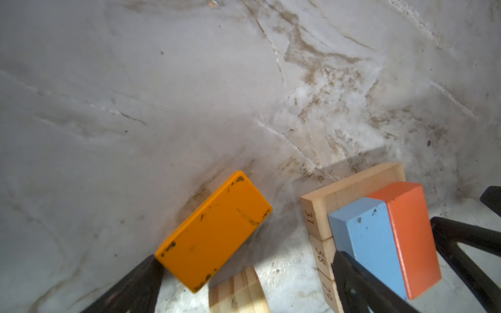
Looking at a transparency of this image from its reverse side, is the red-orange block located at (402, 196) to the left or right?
Left
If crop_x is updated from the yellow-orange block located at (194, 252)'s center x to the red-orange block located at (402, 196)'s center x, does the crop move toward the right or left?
Right
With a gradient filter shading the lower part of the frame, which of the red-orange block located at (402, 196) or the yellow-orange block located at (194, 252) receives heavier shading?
The yellow-orange block
